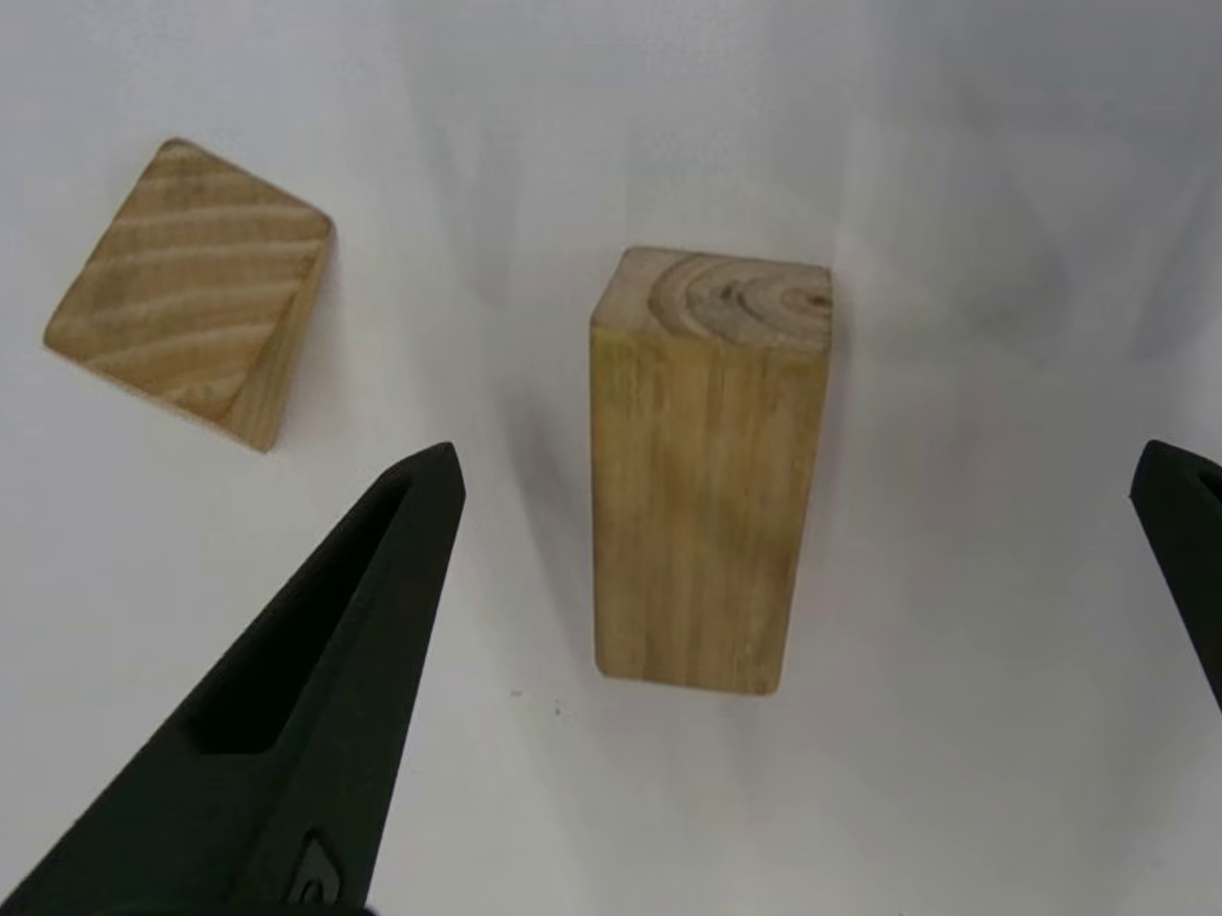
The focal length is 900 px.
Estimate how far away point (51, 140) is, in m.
0.127
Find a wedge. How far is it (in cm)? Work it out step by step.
Position in the image: (190, 289)
Edge pixels: (153, 400), (263, 180)
Apparent size = √((263 - 153)² + (400 - 180)²) = 246 px
Physical size ≈ 3.5 cm
Distance from the camera = focal length · physical size / apparent size = 900 · 3.5 / 246 = 12.8 cm
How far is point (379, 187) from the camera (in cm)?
12.8
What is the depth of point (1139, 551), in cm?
15.6
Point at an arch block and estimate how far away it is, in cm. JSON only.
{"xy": [705, 472], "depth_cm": 11.5}
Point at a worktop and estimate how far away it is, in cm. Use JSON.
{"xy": [1023, 692], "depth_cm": 17.8}
